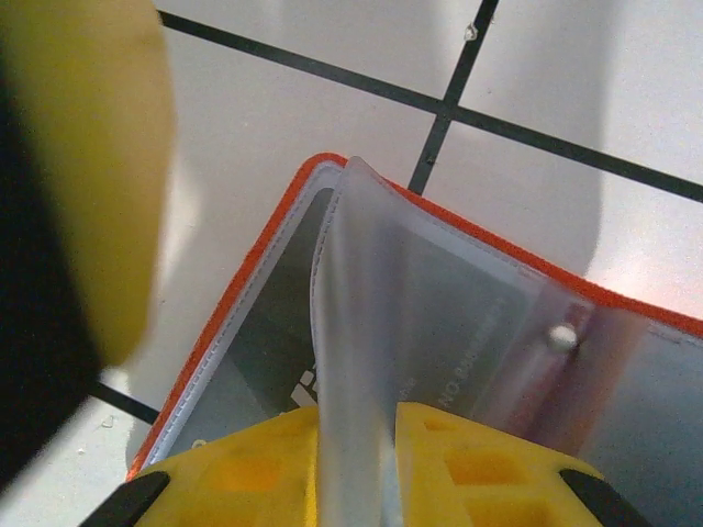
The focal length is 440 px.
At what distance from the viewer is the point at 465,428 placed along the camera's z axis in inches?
3.01

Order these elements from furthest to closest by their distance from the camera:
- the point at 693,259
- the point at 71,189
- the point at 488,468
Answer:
the point at 71,189 > the point at 693,259 > the point at 488,468

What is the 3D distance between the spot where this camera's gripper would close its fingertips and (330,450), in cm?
1.1

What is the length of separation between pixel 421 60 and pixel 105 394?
11.9 centimetres

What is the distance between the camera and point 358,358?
0.329 ft

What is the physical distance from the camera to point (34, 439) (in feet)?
0.378

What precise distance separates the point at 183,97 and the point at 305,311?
68mm

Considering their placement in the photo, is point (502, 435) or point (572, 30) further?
point (572, 30)

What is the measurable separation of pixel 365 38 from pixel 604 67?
0.059 meters

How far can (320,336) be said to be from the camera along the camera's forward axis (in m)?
0.103

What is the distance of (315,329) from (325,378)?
0.011m

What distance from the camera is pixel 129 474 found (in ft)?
0.361

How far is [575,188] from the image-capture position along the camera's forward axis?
0.103m

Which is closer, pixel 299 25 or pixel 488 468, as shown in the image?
pixel 488 468

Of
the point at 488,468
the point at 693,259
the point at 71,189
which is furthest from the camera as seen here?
the point at 71,189

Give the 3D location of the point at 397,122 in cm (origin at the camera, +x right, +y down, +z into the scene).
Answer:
(1.2, -3.7, 11.0)

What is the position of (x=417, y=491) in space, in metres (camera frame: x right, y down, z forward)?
(0.010, 0.032, 0.062)

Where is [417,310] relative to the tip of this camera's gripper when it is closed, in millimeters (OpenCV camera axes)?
(13, -25, 8)

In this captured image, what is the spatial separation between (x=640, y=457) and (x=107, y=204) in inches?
5.70

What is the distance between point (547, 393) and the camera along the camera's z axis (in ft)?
0.320

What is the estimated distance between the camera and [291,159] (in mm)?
112

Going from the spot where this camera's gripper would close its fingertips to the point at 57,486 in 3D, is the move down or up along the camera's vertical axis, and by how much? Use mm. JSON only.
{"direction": "down", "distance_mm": 23}

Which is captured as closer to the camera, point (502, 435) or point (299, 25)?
point (502, 435)

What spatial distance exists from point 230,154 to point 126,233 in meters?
0.035

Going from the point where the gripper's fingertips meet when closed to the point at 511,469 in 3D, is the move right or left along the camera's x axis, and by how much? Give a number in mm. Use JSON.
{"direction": "right", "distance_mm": 23}

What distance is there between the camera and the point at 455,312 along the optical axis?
10.0 centimetres

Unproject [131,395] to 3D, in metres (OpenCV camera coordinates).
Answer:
(-0.057, 0.033, 0.112)
